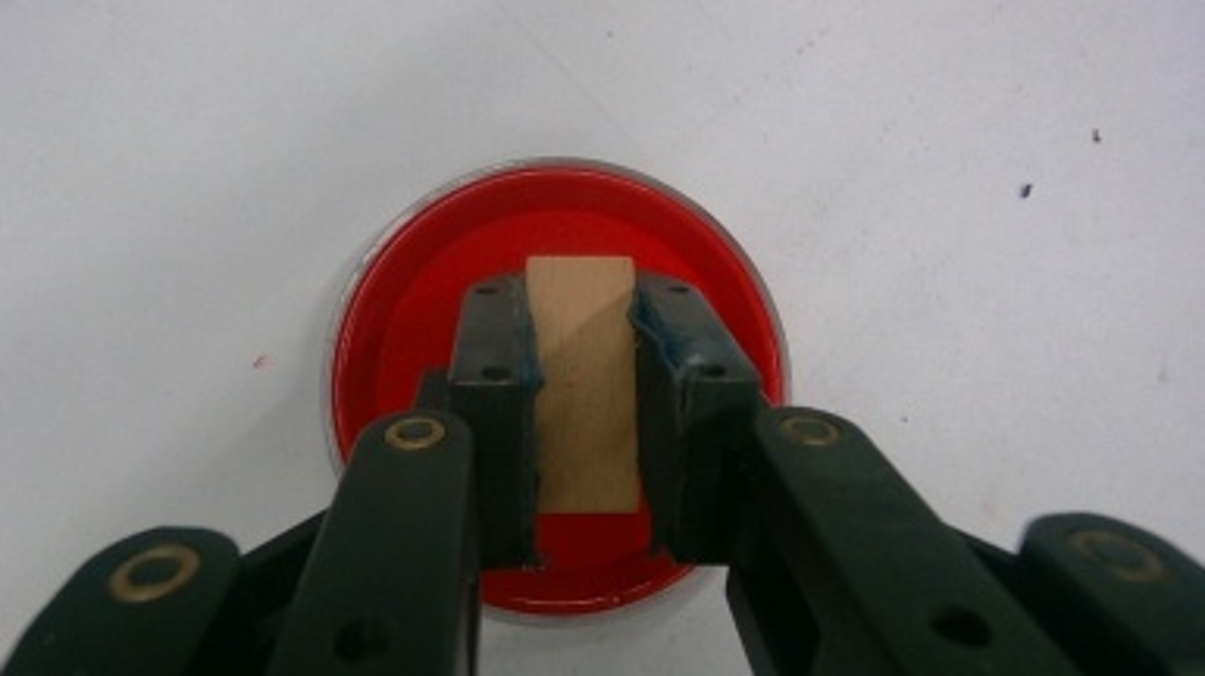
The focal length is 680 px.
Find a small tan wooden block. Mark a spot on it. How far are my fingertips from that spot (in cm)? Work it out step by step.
Where the fingertips would meet: pixel (571, 346), depth ≈ 10.8 cm
Small tan wooden block: pixel (580, 289), depth ≈ 10.3 cm
Ahead = object depth − fingertip depth = 10.3 − 10.8 = -0.5 cm
Right of the fingertips ≈ 0.1 cm
Down from the fingertips ≈ -0.9 cm
Distance = √(ahead² + right² + down²) = √((-0.5)² + 0.1² + (-0.9)²) = 1.0 cm
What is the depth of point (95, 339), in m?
0.129
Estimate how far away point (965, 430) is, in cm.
12.8
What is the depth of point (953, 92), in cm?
13.3
